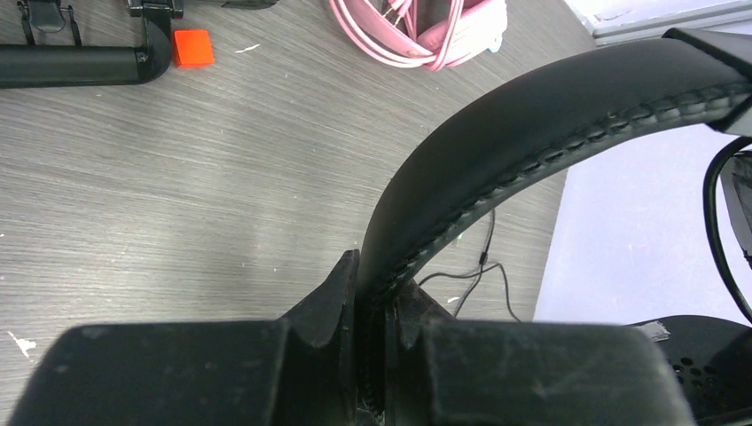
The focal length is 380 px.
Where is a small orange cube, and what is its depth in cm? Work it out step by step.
Location: (191, 44)
Edges: (192, 29), (194, 66)
Size in the image = √((194 - 192)² + (66 - 29)²) = 37 px
Real size ≈ 2.8 cm
Depth = focal length · real size / size in the image = 380 · 2.8 / 37 = 28.8 cm
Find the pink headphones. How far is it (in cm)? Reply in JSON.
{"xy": [440, 48], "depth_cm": 40.9}
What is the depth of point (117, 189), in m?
0.301
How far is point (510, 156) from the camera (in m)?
0.072
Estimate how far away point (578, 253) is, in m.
0.765
